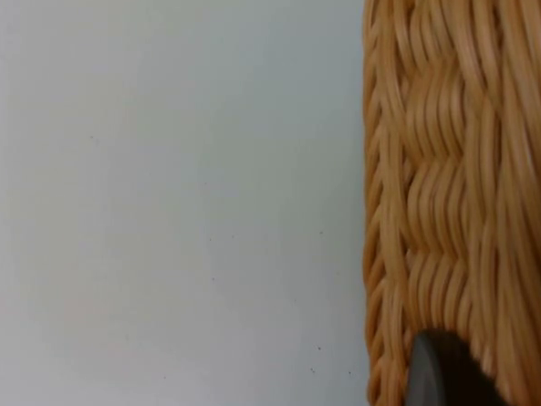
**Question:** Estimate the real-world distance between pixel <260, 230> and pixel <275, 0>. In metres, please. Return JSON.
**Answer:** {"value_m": 0.091}

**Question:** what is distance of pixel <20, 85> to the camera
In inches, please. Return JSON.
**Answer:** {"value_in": 7.0}

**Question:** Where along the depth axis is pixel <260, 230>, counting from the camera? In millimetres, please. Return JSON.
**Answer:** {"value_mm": 213}

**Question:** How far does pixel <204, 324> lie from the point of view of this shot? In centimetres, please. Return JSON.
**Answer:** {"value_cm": 20.2}

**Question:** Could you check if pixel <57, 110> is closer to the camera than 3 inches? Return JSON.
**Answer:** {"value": false}

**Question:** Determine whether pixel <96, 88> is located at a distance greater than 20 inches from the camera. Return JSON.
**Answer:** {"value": false}

